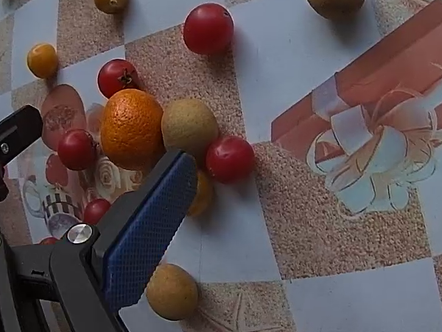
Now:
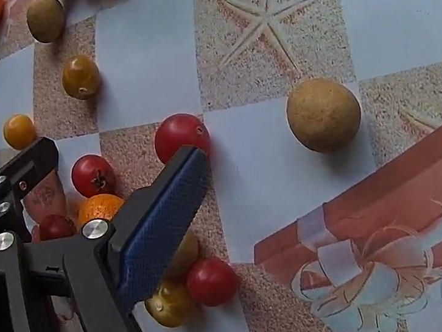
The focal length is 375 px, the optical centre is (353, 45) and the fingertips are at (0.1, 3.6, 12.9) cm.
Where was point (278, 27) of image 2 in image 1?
out of view
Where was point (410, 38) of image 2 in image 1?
out of view
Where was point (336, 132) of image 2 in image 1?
out of view
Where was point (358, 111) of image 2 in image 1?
out of view
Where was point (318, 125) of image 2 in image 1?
out of view
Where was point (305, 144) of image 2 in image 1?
[319, 11]
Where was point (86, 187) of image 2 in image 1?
[112, 86]
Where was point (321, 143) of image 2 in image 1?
[334, 5]
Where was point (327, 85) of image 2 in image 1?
out of view
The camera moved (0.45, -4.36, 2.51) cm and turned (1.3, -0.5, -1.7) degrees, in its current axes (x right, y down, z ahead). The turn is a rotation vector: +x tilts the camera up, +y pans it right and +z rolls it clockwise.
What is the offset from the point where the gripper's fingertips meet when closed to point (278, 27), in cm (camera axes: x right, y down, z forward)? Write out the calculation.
Match in image 1: out of view, so can't triangulate
Depth by eye ≈ 14.9 cm
Right of the camera = (x - centre x) · depth / focal length = (278 - 353) · 14.9 / 375 = -3.0 cm
Down from the camera = (y - centre y) · depth / focal length = (27 - 45) · 14.9 / 375 = -0.7 cm
From the fingertips = (right, down, depth) - fingertips = (-3.0, -0.7, 14.9) - (0.1, 3.6, 12.9) = (-3.1, -4.3, 2.0) cm
Would closing now pinch that exact spot? no
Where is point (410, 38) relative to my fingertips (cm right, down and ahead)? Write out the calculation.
Match in image 1: out of view, so can't triangulate
Depth by eye ≈ 14.0 cm
Right of the camera = (x - centre x) · depth / focal length = (410 - 353) · 14.0 / 375 = 2.1 cm
Down from the camera = (y - centre y) · depth / focal length = (38 - 45) · 14.0 / 375 = -0.3 cm
From the fingertips = (right, down, depth) - fingertips = (2.1, -0.3, 14.0) - (0.1, 3.6, 12.9) = (2.0, -3.9, 1.1) cm
Would closing now pinch that exact spot? no
